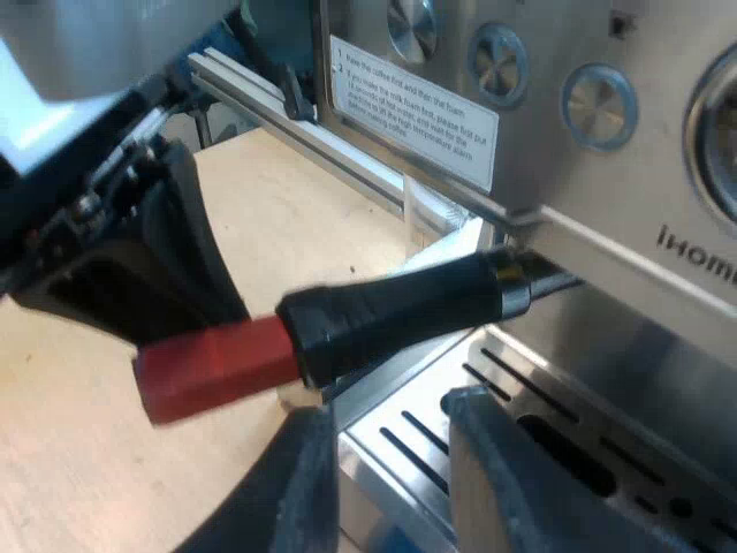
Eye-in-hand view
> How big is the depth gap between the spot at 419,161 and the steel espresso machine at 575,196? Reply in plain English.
4.0 cm farther.
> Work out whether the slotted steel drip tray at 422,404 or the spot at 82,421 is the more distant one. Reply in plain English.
The spot at 82,421 is farther.
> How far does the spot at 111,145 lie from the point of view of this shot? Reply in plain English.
Looks like 19.6 cm.
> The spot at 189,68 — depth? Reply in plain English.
It's about 76.3 cm away.
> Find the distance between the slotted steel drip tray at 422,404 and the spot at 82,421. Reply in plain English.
approx 21.6 cm
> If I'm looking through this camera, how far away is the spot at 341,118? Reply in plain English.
24.1 cm or so.
